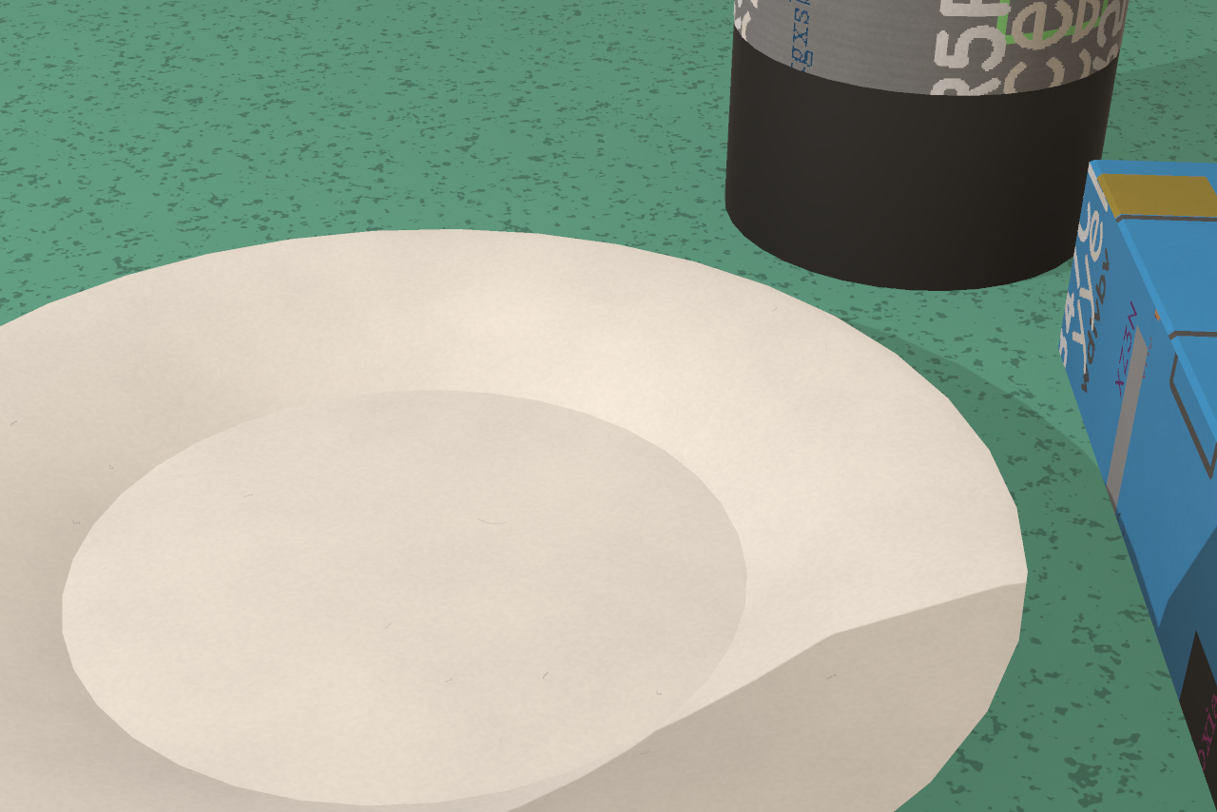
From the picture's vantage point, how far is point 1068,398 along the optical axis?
0.310 meters

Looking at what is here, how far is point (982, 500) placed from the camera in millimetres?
256

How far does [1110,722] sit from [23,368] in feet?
0.577

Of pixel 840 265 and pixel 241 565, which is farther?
pixel 840 265

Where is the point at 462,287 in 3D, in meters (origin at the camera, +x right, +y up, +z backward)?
(-0.026, 0.021, -0.316)

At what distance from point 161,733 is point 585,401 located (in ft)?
0.319

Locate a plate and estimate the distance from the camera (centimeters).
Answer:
(483, 540), 26.6 centimeters

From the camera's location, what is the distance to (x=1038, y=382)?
1.033ft

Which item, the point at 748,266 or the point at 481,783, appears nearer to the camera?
the point at 481,783

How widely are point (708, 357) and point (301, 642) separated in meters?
0.089

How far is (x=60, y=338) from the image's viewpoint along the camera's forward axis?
29.5 cm

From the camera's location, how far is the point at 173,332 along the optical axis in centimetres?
30.2

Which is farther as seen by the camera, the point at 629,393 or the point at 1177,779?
the point at 629,393

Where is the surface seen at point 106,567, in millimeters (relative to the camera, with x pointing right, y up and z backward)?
(-73, -23, -259)

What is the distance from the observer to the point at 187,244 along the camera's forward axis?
0.356 meters

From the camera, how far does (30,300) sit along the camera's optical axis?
33.6 cm

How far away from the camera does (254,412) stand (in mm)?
294

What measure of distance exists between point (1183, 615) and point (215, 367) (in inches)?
6.23
